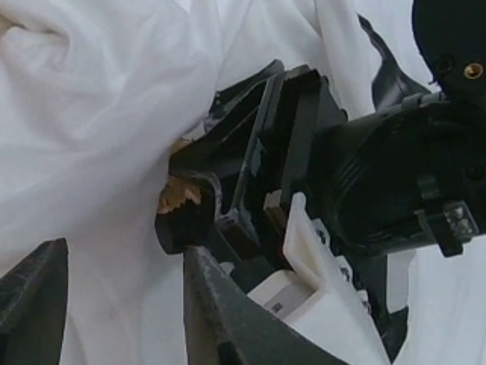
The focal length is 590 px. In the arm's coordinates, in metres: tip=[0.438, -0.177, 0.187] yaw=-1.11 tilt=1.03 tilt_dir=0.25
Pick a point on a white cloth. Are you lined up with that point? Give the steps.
White cloth: at (152, 0)
Where the gripper would land if lowered vertically: (28, 250)
Offset right in the image ≈ 0.056 m
Offset up in the image ≈ 0.131 m
Image right, in the arm's axes = (cos(yaw), sin(yaw)) = (cos(-1.11), sin(-1.11)) = (0.445, -0.896)
Image up, in the arm's axes = (-sin(yaw), cos(yaw)) = (0.896, 0.445)
Move = offset right × image right + offset up × image up = 0.056 × (0.445, -0.896) + 0.131 × (0.896, 0.445) = (0.142, 0.008) m
Goal = tip + move = (0.438, -0.177) + (0.142, 0.008) = (0.580, -0.169) m
Length of the move = √(0.142² + 0.008²) = 0.142 m
Lined up (within 0.02 m)? 0.142 ≥ 0.02, so no
